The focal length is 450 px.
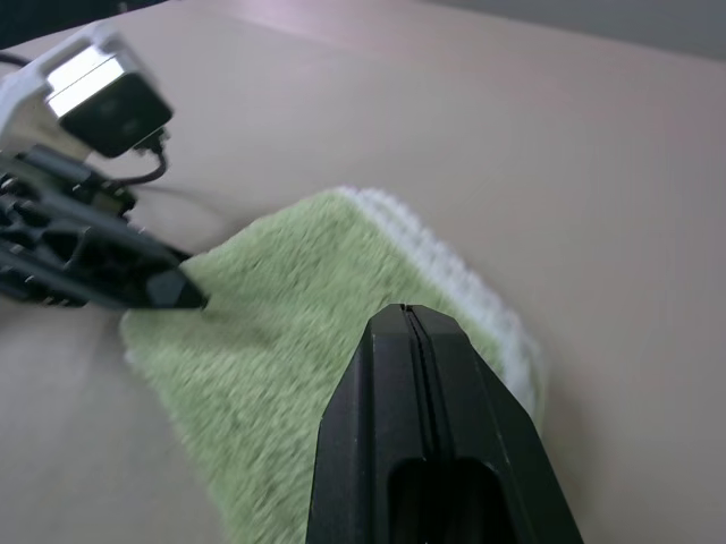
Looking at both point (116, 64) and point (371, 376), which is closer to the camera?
point (371, 376)

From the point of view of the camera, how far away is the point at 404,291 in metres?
0.163

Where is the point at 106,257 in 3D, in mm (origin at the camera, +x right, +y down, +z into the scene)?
(-98, -5, 173)

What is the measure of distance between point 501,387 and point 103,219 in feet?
0.554

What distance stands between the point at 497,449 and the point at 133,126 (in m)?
0.224

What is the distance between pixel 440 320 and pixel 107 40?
0.209 meters

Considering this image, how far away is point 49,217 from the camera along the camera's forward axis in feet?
0.559

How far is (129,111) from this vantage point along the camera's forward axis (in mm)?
211

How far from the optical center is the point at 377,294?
6.46 inches

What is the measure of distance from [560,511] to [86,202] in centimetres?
21.7

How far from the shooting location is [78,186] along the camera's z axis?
198 millimetres

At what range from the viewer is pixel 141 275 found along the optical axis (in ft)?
0.578

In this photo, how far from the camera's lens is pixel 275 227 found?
0.658 feet

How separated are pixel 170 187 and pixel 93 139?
8.9cm

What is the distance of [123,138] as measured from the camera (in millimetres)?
217

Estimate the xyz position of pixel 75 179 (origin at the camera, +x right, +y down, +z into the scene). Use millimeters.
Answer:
(-126, -41, 198)

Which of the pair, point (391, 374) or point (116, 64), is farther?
point (116, 64)

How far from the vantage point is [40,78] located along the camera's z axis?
195 mm

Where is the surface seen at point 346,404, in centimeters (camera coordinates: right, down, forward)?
(-0.2, 2.0, 6.6)

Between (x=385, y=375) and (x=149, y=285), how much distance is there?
140 millimetres
